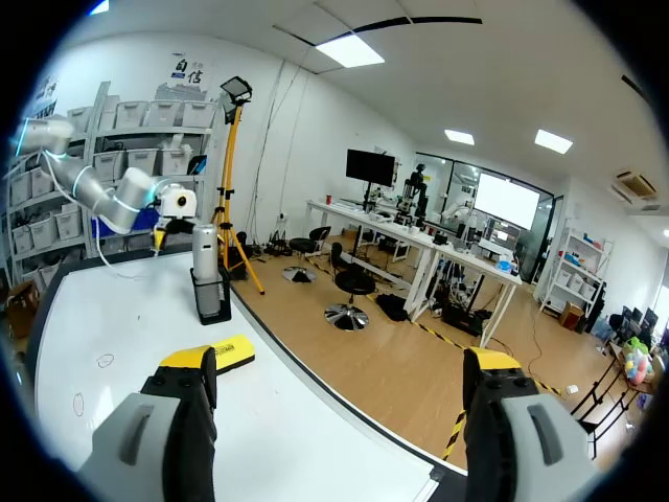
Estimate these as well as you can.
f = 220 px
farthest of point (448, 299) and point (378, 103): Point (378, 103).
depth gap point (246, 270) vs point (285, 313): 0.37 m.
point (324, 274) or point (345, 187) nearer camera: Point (324, 274).
